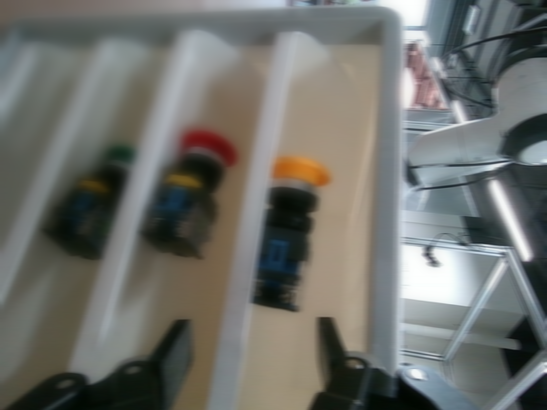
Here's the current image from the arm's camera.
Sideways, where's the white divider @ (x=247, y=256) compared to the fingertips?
0.3 cm left

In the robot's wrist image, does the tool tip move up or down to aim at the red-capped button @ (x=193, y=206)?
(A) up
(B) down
(A) up

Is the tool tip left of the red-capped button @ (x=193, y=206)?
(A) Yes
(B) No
(B) No

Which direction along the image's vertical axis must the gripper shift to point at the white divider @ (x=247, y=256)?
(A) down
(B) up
(B) up

